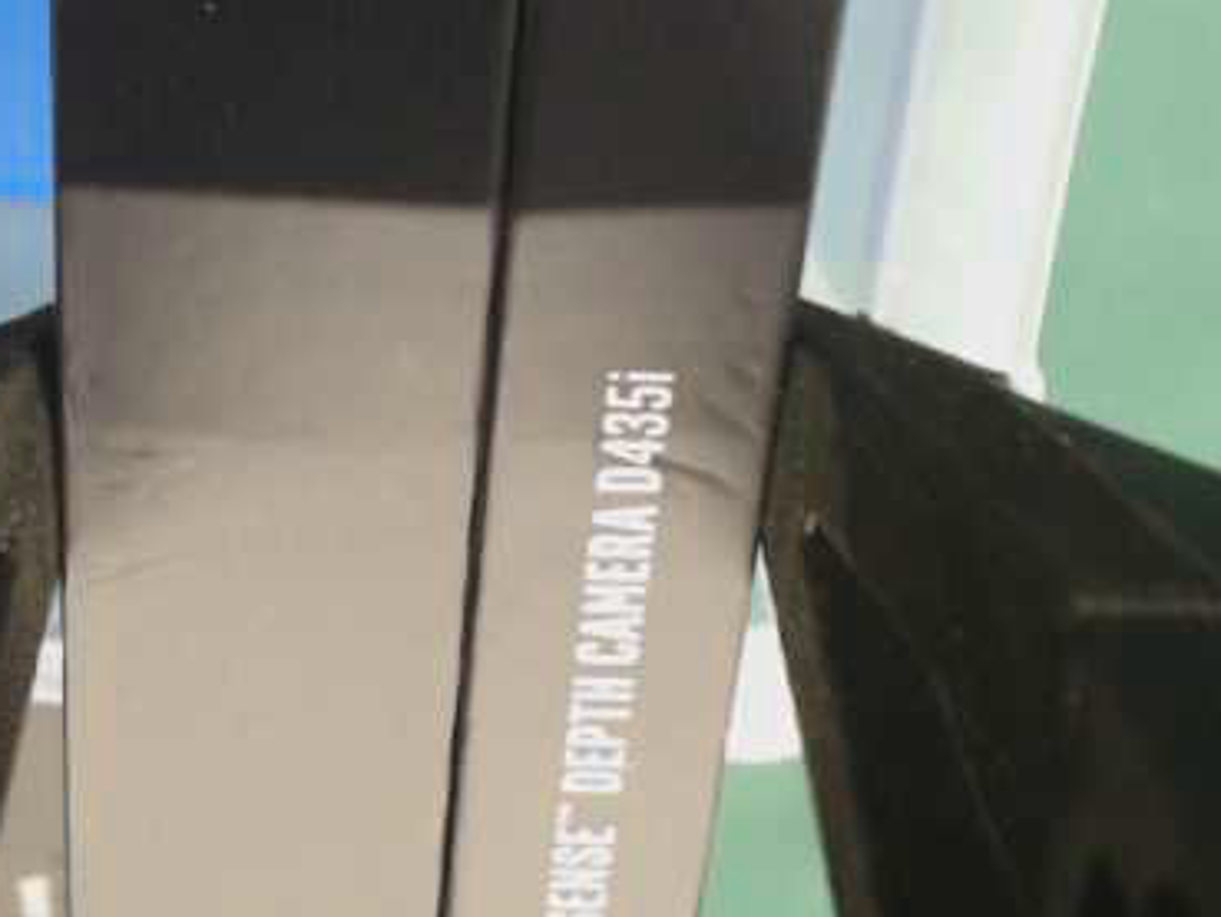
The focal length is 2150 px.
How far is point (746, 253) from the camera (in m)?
0.146
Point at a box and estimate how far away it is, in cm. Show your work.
Location: (481, 233)
Endpoints: (61, 233), (805, 233)
Size in the image = 805 - 61 = 744 px
Actual size ≈ 5.0 cm
Distance = focal length · actual size / size in the image = 2150 · 5.0 / 744 = 14.4 cm
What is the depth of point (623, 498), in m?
0.156
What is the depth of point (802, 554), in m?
0.145
